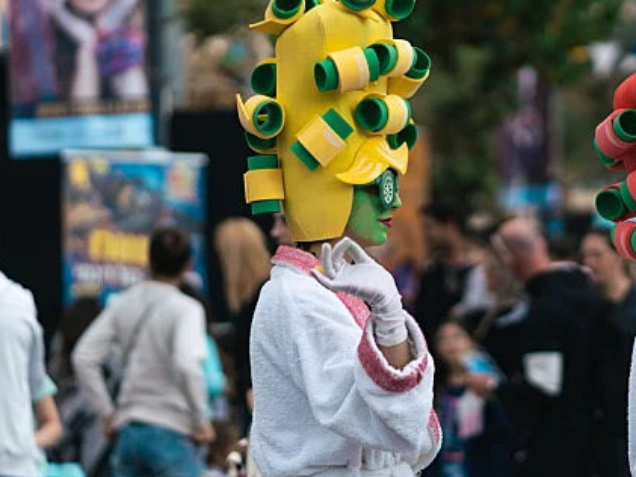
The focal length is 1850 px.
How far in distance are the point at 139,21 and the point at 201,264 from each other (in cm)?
153

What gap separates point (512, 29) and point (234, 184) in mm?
9434

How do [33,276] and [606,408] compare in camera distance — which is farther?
[33,276]

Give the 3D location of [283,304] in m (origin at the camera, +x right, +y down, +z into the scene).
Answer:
(-0.08, 0.16, 4.48)

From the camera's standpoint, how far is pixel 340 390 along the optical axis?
429 cm

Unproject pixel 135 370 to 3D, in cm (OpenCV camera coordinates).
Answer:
(-82, 59, 837)

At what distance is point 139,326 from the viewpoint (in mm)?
8393

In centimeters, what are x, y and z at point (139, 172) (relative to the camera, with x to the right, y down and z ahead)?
(-103, -38, 1079)

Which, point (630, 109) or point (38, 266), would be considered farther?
point (38, 266)

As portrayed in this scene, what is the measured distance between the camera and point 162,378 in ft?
27.4

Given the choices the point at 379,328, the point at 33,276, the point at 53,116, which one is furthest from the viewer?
the point at 33,276

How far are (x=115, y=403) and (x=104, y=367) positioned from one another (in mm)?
337

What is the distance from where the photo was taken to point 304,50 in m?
4.66

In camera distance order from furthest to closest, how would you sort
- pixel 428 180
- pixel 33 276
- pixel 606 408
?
pixel 428 180, pixel 33 276, pixel 606 408

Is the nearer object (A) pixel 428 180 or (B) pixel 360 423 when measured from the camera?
(B) pixel 360 423

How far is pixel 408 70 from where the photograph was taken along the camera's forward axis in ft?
15.8

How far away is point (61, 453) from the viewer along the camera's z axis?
942 centimetres

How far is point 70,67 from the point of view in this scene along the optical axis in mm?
10907

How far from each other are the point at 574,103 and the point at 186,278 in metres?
57.8

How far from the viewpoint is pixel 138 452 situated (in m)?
8.38

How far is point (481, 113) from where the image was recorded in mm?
27436

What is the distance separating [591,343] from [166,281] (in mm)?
1945

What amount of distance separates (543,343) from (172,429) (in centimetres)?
170
